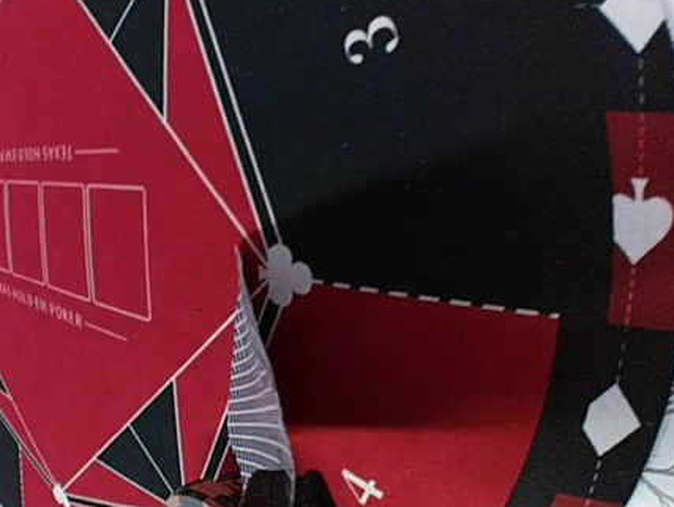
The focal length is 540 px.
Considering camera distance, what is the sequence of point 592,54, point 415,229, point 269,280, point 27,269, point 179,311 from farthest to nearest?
point 27,269, point 179,311, point 269,280, point 415,229, point 592,54

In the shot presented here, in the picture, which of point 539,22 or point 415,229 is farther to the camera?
point 415,229

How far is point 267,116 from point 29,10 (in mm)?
149

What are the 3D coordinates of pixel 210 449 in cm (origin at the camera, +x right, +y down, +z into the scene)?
(-4.1, 6.6, 16.8)

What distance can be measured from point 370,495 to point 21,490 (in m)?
0.262

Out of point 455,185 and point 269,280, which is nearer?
point 455,185

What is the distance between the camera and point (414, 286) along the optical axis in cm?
12.2

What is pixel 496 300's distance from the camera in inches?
4.43

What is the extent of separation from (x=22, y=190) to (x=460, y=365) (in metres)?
0.198

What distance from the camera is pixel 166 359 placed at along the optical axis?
172 millimetres

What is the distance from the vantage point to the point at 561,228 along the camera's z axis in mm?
103

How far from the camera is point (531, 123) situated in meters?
0.103

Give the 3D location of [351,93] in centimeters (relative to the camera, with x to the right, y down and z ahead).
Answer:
(0.4, -3.7, 12.3)

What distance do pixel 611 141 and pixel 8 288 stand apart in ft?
0.852

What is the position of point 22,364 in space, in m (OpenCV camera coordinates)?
(-0.158, 0.059, 0.237)

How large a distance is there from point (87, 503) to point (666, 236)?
0.260 metres

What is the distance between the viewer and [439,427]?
12.4 centimetres

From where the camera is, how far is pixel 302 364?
0.466 feet

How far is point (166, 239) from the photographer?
163 millimetres

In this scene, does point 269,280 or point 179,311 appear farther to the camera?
point 179,311

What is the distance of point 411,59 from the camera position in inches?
4.48

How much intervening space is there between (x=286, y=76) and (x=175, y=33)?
45mm

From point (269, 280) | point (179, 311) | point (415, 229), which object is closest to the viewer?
point (415, 229)
